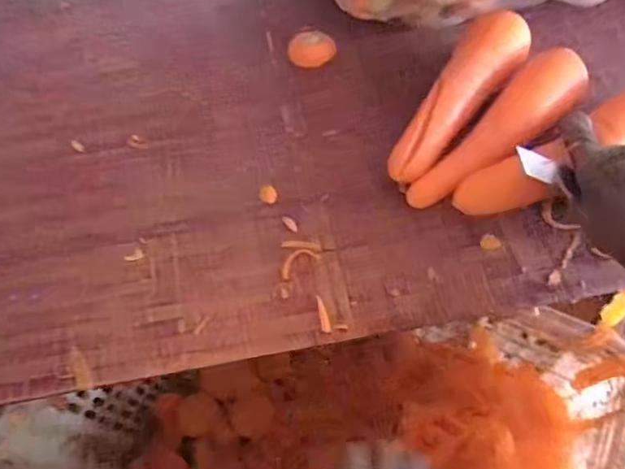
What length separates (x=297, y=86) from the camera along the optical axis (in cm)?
55.9

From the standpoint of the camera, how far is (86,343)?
42.6 cm

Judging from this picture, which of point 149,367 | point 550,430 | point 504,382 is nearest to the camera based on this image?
point 149,367

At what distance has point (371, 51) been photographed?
57.5cm

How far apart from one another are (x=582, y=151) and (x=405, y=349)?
32.5cm

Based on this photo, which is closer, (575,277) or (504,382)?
(575,277)

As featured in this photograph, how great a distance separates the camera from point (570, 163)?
410mm

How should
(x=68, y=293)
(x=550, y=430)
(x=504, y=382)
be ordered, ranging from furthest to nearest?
(x=504, y=382), (x=550, y=430), (x=68, y=293)

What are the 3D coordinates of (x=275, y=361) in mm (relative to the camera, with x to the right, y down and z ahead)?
(-52, 176, 726)

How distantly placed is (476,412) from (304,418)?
8.41 inches

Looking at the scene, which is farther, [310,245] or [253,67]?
[253,67]

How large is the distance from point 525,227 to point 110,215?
0.371 metres

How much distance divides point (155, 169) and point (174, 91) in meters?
0.109

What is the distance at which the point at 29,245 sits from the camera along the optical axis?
1.588 feet

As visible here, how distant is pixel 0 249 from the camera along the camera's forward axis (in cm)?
48.6

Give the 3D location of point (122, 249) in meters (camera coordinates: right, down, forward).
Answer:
(-0.168, 0.014, 0.466)

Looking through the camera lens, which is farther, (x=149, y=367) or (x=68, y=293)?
(x=68, y=293)

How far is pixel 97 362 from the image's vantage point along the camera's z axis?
1.359 ft

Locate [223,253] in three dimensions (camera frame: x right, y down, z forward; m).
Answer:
(-0.078, 0.016, 0.457)

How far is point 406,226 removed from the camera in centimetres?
45.9

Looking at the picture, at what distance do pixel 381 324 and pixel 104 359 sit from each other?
222mm

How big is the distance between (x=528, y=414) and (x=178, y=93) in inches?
19.78

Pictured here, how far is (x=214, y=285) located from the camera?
44.2 centimetres
